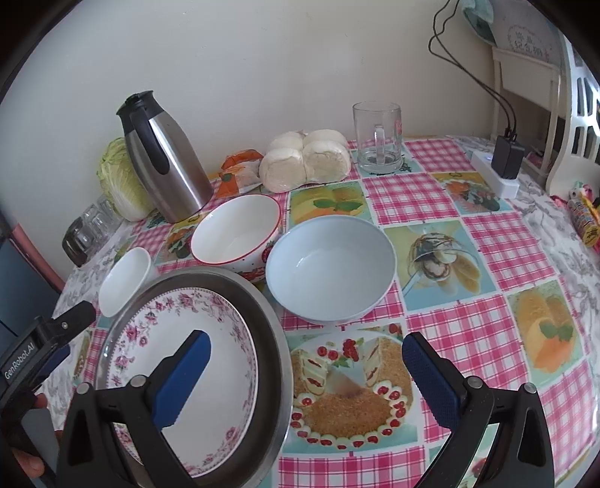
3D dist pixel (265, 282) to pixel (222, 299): 3.0in
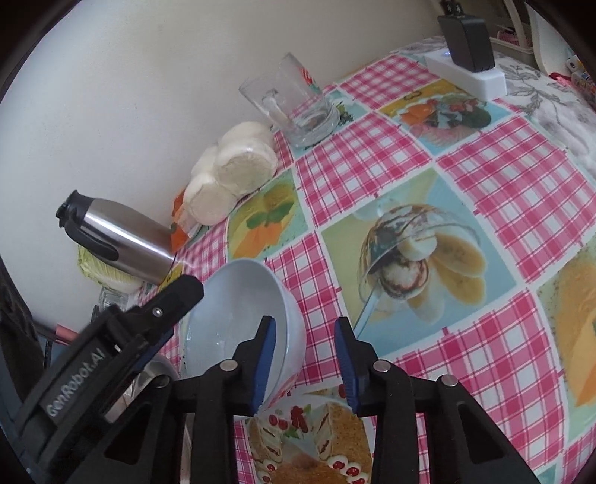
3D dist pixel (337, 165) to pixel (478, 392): 8.9in
